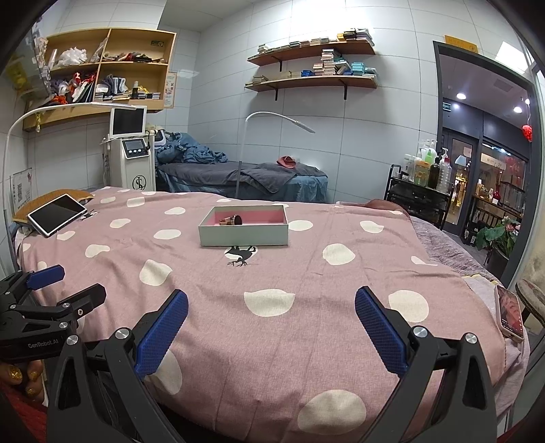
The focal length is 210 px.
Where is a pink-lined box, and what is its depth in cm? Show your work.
Pixel: (264, 226)
Opposite edges: (199, 226), (287, 225)
Span in the image = sqrt((287 - 199)^2 + (226 - 225)^2) = 88 px
Physical span: about 19.2 cm
Depth = focal length * physical span / span in the image = 210 * 19.2 / 88 = 45.8 cm
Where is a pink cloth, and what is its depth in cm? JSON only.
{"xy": [254, 371], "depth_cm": 17.6}
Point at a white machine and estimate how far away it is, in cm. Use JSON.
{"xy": [129, 157], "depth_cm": 124.7}
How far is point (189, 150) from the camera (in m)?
1.95
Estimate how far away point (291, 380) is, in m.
0.17
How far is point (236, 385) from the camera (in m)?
0.16
